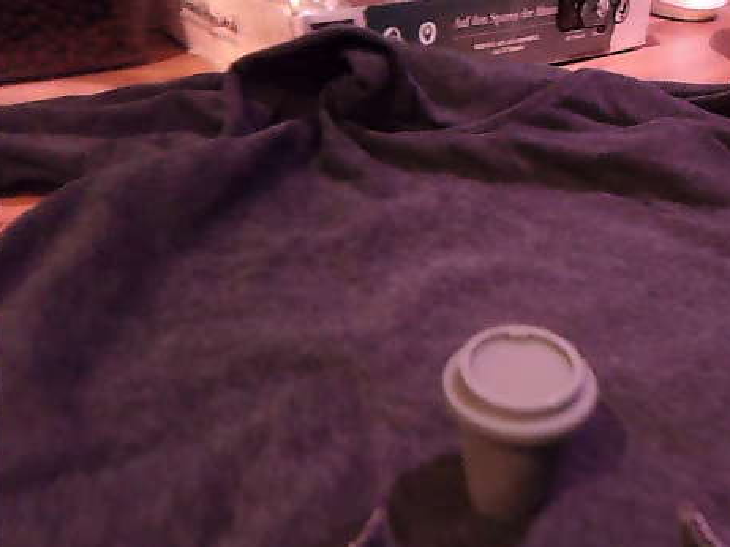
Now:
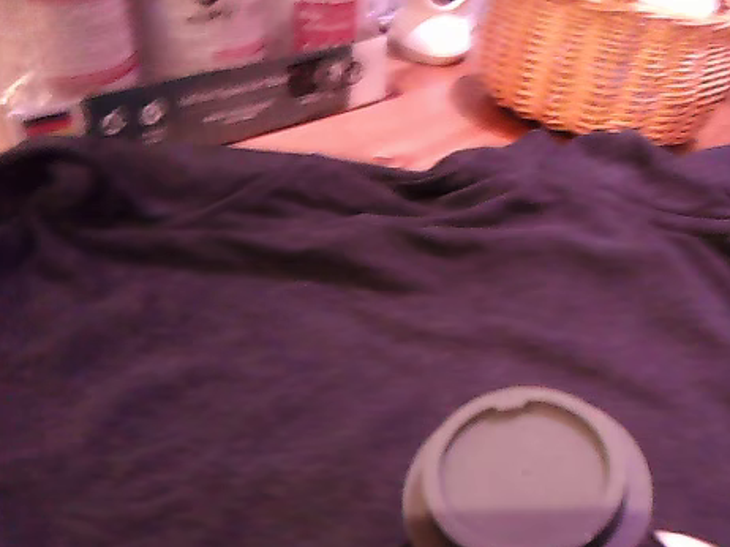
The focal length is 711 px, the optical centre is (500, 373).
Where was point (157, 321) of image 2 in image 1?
[451, 220]
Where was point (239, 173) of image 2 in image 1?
[527, 79]
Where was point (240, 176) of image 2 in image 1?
[528, 83]
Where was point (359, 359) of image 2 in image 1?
[684, 269]
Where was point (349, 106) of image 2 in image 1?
[610, 49]
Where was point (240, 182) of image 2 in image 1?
[528, 89]
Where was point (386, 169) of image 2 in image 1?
[678, 85]
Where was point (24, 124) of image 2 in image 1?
[312, 26]
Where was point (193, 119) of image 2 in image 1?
[465, 44]
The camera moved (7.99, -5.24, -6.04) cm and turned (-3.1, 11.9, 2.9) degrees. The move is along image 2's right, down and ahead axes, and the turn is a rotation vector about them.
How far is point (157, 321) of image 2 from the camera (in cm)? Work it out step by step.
In image 1: (451, 220)
Lens distortion: small
With the camera's turn undone = (451, 220) rotated by (3.1, -11.9, -2.9) degrees = (287, 179)
Parallax in y = 179 - 321 = -142 px
Pixels from centre = 179 - 373 = -194 px
Depth = (focal length * move down - pixels from centre * move ahead) / parallax = (711 * (-5.24) - (-194) * (-6.04)) / (-142) = (-3725.64 - 1171.76) / (-142) = -4897.4 / (-142) = 34.5 cm
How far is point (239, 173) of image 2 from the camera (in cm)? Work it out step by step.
In image 1: (527, 79)
Lens distortion: small
With the camera's turn undone = (527, 79) rotated by (3.1, -11.9, -2.9) degrees = (360, 30)
Parallax in y = 30 - 173 = -143 px
Pixels from centre = 30 - 373 = -343 px
Depth = (focal length * move down - pixels from centre * move ahead) / parallax = (711 * (-5.24) - (-343) * (-6.04)) / (-143) = (-3725.64 - 2071.72) / (-143) = -5797.36 / (-143) = 40.5 cm
